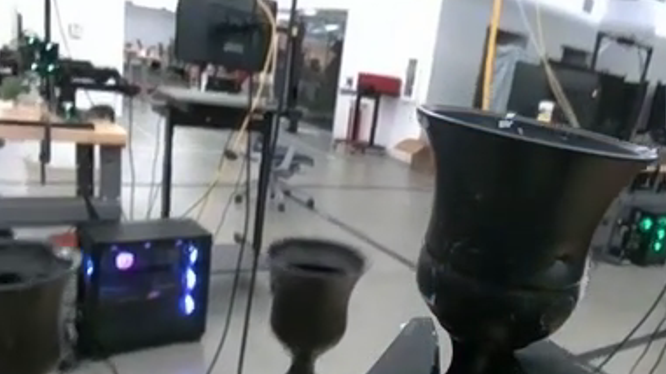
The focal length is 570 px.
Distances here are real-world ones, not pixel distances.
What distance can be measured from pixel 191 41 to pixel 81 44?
4.916 ft

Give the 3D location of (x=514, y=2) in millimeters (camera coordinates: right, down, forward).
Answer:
(1810, -1824, 5604)

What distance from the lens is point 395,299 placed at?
10.329 feet

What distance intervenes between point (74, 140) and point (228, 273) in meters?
1.172

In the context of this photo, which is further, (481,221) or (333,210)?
(333,210)

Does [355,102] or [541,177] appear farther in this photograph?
[355,102]

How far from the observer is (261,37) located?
106.20 inches

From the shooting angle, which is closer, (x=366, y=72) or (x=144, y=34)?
(x=144, y=34)

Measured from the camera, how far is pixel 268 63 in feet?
8.897

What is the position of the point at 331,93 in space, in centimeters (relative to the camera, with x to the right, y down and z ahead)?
(0.1, -101.1, 636.3)

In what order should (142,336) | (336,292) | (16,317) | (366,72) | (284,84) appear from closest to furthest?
(16,317) → (336,292) → (142,336) → (284,84) → (366,72)

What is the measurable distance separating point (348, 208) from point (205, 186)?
157.4cm

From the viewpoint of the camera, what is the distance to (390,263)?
372.8cm

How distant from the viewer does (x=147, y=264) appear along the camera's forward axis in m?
2.303

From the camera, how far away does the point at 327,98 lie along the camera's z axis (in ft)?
20.931

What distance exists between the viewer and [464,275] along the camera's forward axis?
8.0 cm

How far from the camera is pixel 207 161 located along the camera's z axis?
388.1cm

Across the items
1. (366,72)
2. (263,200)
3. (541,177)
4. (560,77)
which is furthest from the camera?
(366,72)

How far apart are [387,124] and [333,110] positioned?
2.023 feet

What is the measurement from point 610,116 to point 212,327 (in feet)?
11.778

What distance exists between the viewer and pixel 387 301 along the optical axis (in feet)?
10.182

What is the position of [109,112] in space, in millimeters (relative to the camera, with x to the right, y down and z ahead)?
(-974, -319, 2656)

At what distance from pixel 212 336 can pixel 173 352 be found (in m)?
0.201
